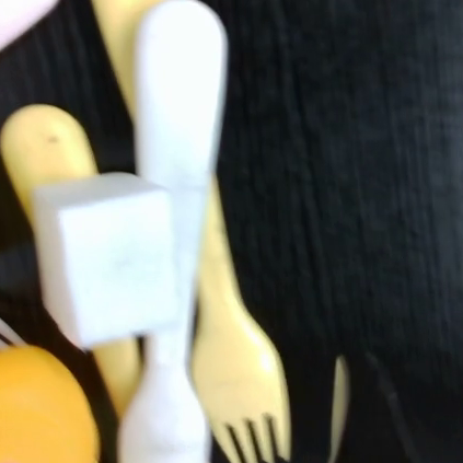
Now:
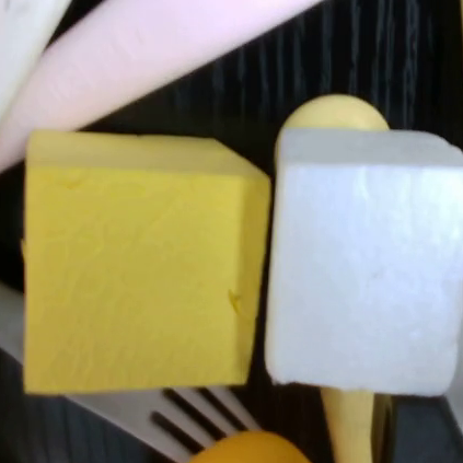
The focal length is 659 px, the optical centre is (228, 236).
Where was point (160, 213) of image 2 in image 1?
out of view
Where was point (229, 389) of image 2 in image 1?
[11, 324]
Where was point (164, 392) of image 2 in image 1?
out of view
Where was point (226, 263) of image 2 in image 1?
out of view
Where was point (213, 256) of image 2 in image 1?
out of view
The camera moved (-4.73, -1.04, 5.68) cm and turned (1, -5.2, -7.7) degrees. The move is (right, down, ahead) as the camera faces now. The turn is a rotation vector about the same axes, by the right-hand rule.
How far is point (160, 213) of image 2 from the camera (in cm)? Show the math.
Match in image 1: out of view, so can't triangulate
Depth ≈ 9.6 cm
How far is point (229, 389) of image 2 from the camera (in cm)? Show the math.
Match in image 1: (11, 324)
Lens distortion: small
Without the rotation = (11, 324) rotated by (-1, 5.2, 7.7) degrees = (65, 308)
Parallax in x = 65 − 229 = -164 px
Pixels from centre = 65 − 228 = -163 px
Depth = (focal length × move right − pixels from centre × move ahead) / parallax = (659 × (-4.73) − (-163) × 5.68) / (-164) = (-3117.07 − (-925.84)) / (-164) = -2191.23 / (-164) = 13.4 cm
